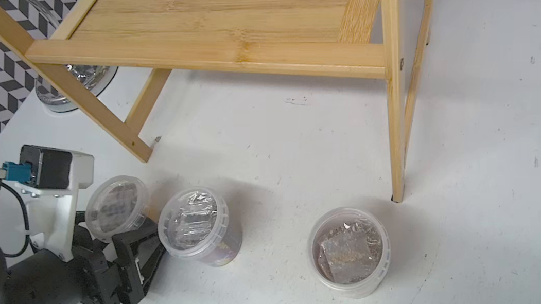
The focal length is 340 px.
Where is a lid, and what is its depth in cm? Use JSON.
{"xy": [120, 199], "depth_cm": 36.0}
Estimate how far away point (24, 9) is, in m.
0.64
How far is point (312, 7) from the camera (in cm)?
25.0
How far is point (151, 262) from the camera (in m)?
0.36
